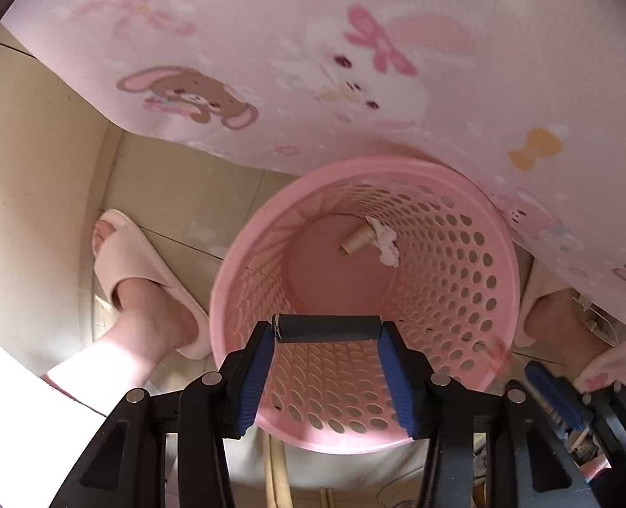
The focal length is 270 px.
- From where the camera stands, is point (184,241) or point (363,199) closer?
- Point (363,199) sits closer.
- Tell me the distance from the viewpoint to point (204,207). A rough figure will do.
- It's 36 centimetres away.
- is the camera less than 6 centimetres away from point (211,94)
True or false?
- false
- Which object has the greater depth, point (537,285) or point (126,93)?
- Point (537,285).
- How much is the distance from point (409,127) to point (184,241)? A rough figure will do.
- approx 35 centimetres
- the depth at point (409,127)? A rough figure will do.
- Roughly 11 centimetres from the viewpoint.
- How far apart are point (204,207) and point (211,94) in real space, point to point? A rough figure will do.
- Just about 26 centimetres.
